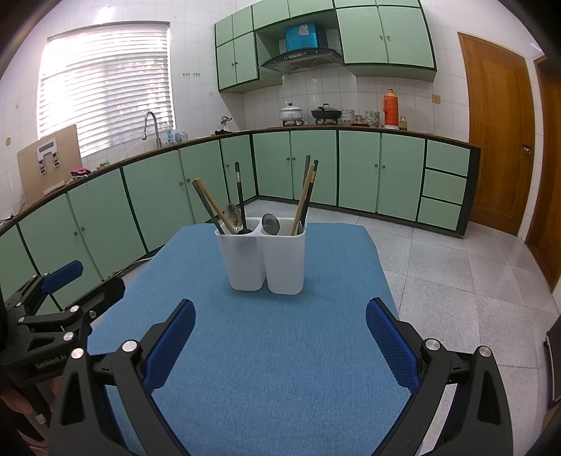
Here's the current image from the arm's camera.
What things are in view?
Utensils in a white holder, a blue tabletop, green cabinets, a faucet, pots, a range hood, wooden doors, black robot arms
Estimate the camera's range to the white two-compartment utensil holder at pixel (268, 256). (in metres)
0.353 m.
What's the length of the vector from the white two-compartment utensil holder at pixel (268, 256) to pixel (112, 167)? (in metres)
1.393 m.
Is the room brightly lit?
Yes, the room is bright, with light coming through the window blinds.
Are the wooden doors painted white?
No, they are brown.
